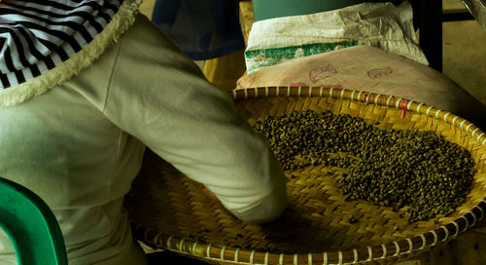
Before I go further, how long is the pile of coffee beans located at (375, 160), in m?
close to 0.404 m
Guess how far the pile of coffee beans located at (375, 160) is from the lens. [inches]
Somewhere near 65.0 in.
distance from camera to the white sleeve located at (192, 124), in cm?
Estimated at 130.5 cm.
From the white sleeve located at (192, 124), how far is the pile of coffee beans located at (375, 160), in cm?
Close to 47.4 cm.
